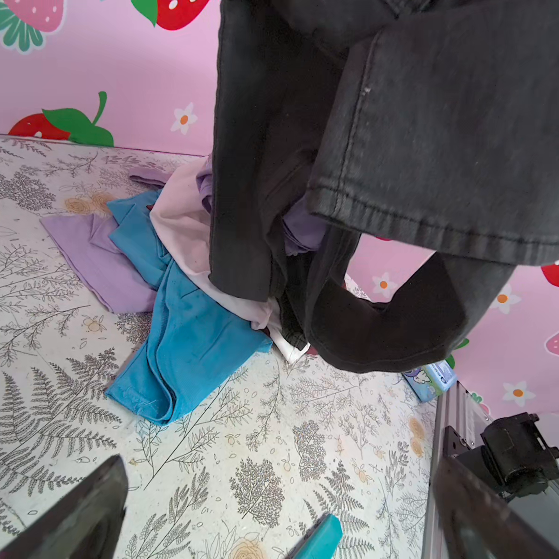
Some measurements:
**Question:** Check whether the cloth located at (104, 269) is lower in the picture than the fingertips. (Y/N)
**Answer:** N

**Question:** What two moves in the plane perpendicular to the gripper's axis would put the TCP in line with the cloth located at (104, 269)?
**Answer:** left by 200 mm, then down by 50 mm

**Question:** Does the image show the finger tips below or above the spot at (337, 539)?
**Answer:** above

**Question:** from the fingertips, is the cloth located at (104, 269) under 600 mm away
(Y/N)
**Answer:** Y

